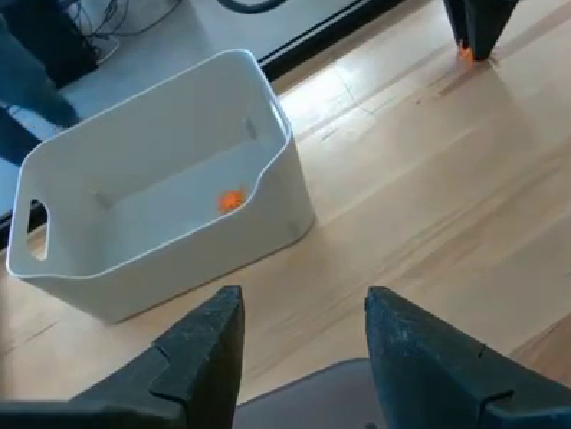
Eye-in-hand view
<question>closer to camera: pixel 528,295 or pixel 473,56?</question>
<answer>Pretty sure it's pixel 528,295.</answer>
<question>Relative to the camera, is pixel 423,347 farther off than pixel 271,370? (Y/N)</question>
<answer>N.</answer>
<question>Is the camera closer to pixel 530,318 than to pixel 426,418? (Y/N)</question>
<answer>N.</answer>
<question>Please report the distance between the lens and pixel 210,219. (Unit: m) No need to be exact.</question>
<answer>Maybe 0.36 m.</answer>
